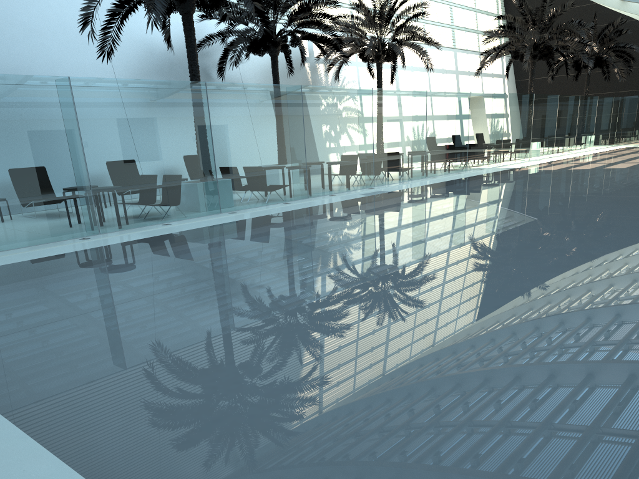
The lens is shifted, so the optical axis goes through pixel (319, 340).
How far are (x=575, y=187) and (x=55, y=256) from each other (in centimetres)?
1172

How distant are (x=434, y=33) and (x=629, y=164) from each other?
15.2 meters

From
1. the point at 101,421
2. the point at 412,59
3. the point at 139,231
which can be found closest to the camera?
the point at 101,421

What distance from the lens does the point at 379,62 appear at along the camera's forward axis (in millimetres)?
21613

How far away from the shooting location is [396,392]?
11.1 ft

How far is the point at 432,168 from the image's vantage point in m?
18.0

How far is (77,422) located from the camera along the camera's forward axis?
3234mm

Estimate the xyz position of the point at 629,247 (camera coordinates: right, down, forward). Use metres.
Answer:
(3.88, -1.17, 6.81)

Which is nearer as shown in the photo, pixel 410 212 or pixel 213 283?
pixel 213 283

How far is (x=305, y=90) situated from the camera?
13151 mm

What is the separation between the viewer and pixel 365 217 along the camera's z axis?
1047cm

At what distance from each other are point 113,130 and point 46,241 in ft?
7.79

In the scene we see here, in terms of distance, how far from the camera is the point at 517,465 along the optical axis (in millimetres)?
2577

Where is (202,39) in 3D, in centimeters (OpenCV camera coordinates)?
(-400, -1029, 1859)

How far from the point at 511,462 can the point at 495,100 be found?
2096 centimetres

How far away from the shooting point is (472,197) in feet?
41.4

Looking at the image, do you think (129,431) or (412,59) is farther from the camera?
(412,59)

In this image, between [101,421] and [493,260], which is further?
[493,260]

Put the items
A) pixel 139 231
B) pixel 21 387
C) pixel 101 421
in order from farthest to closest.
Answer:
1. pixel 139 231
2. pixel 21 387
3. pixel 101 421

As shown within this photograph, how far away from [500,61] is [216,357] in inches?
1474

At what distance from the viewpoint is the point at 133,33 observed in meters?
16.8

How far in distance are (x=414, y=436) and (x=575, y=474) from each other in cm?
78

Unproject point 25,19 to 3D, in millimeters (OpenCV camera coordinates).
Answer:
(-7886, -8626, 14582)
